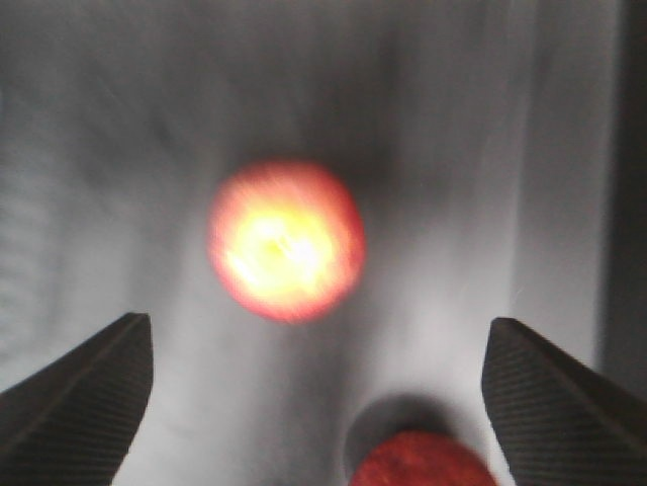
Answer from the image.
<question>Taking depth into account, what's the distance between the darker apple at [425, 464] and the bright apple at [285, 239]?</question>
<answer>Around 11.9 cm.</answer>
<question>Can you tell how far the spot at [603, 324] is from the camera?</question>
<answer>Around 24.6 cm.</answer>
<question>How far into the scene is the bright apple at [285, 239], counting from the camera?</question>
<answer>20.1 cm.</answer>
